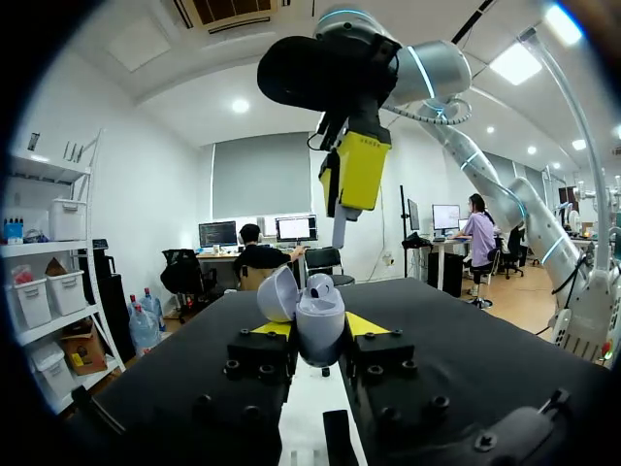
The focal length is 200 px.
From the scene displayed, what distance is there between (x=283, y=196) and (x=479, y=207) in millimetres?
2546

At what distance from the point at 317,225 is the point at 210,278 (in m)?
1.613

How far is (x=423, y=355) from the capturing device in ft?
0.789

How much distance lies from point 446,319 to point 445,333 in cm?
5.7

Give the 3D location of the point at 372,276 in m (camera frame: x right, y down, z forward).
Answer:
(0.784, 0.590, 2.968)

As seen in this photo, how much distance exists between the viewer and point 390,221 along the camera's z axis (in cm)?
297.0

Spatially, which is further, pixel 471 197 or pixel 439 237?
pixel 439 237

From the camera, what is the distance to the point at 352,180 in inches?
4.04

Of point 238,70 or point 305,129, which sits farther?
point 305,129

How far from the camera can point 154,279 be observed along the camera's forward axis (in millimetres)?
1739

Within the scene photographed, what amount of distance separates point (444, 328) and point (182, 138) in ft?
11.128

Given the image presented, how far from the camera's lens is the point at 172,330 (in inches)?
59.73

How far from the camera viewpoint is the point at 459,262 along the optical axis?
1.946 meters

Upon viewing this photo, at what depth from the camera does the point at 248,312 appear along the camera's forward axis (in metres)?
0.479

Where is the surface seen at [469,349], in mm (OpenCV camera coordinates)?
(231, 175, 217)

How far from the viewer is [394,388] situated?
2.10 inches

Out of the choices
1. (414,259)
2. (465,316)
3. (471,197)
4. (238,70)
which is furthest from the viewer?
(414,259)

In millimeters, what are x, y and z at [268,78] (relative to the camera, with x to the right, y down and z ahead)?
(-43, -131, 128)

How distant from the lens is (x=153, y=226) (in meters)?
1.794

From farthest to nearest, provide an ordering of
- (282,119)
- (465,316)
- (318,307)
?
(282,119) > (465,316) > (318,307)

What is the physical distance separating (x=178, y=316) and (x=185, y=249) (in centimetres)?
88.7

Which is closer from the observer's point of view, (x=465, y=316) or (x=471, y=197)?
(x=465, y=316)

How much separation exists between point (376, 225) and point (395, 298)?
8.397 feet
